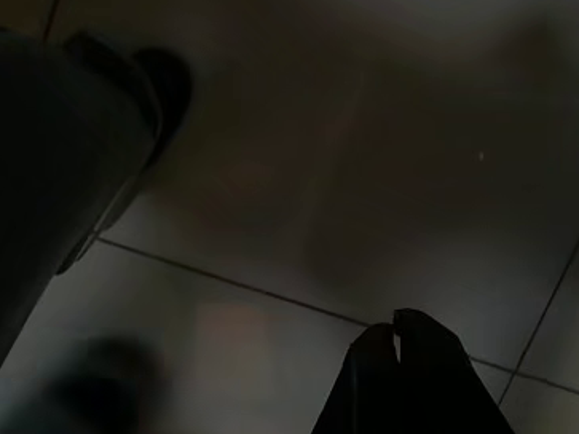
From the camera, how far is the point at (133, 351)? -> 626mm
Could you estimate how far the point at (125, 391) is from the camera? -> 634mm
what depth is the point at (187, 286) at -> 619mm
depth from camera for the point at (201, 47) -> 571mm
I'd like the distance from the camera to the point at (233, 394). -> 648mm
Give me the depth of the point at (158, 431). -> 647mm
